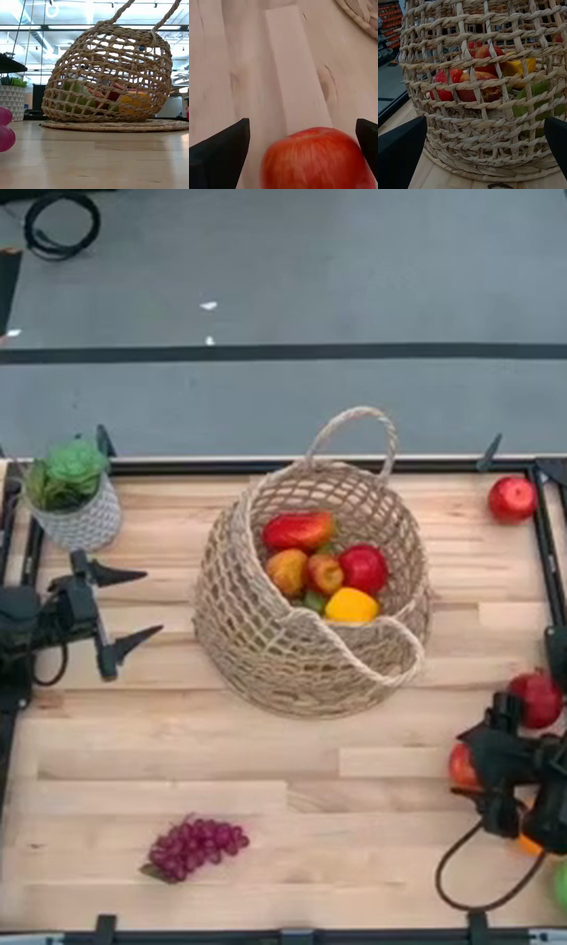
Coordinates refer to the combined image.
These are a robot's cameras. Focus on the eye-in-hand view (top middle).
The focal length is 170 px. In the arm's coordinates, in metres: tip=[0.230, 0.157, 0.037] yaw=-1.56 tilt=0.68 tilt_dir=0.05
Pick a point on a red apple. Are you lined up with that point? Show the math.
Red apple: pixel (317, 157)
Going straight down, the gripper lands at: (302, 133)
Gap right in the picture ≈ 0.005 m
Gap up in the picture ≈ -0.019 m
Picture right, in the arm's axes = (cos(yaw), sin(yaw)) = (cos(-1.56), sin(-1.56)) = (0.011, -1.000)
Picture up, in the arm's axes = (-sin(yaw), cos(yaw)) = (1.000, 0.011)
Move = gap right × picture right + gap up × picture up = 0.005 × (0.011, -1.000) + (-0.019) × (1.000, 0.011) = (-0.019, -0.005) m
Target = tip + move = (0.230, 0.157) + (-0.019, -0.005) = (0.211, 0.152) m
Length of the move = √((-0.019)² + (-0.005)²) = 0.01965 m
Lined up (within 0.02 m)? 0.01965 < 0.02, so yes
